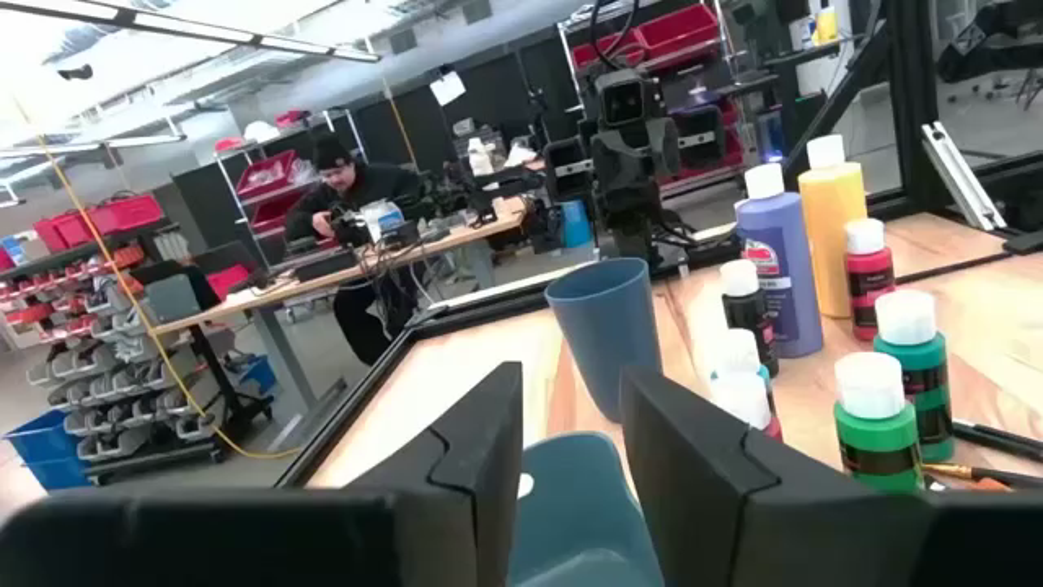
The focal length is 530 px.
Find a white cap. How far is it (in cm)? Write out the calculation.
Location: (871, 392)
Edge pixels: (866, 353), (874, 418)
Span in the image = √((874 − 866)² + (418 − 353)²) = 65 px
Actual span ≈ 3.2 cm
Distance = focal length × actual span / span in the image = 530 × 3.2 / 65 = 26.1 cm
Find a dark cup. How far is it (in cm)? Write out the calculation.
Location: (598, 299)
Edge pixels: (574, 356), (655, 319)
Span in the image = √((655 − 574)² + (356 − 319)²) = 89 px
Actual span ≈ 7.1 cm
Distance = focal length × actual span / span in the image = 530 × 7.1 / 89 = 42.3 cm
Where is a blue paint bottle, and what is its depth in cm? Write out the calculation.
Location: (773, 233)
Edge pixels: (760, 167), (794, 356)
Span in the image = √((794 − 760)² + (356 − 167)²) = 192 px
Actual span ≈ 16.7 cm
Distance = focal length × actual span / span in the image = 530 × 16.7 / 192 = 46.1 cm
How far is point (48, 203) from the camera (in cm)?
440.8
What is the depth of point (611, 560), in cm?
32.0
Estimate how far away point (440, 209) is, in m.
2.503
